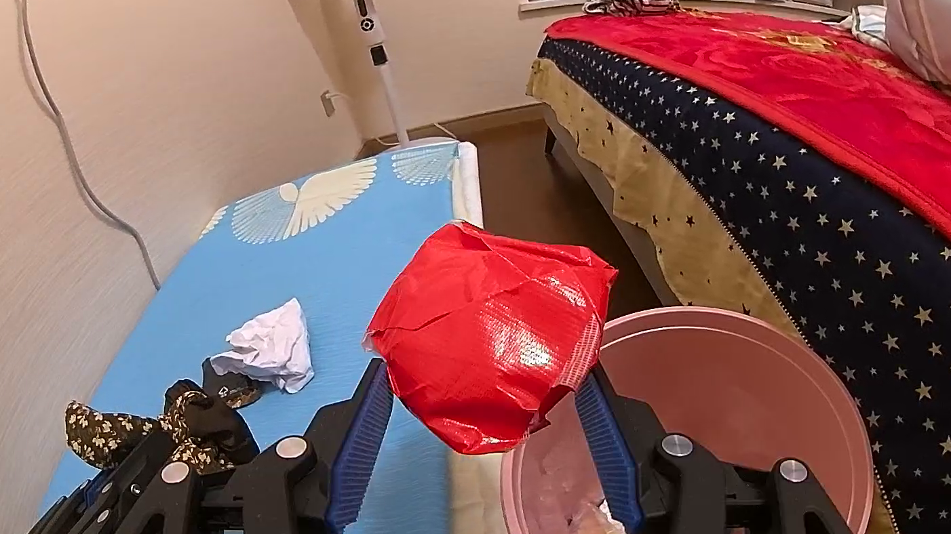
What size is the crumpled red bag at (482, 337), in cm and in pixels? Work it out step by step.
Actual size ≈ 6.8 cm
Endpoints: (419, 420), (554, 244)
Size in the image = √((554 - 419)² + (420 - 244)²) = 222 px
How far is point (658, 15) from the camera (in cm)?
81.3
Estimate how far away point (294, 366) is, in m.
0.295
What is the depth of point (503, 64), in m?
1.508
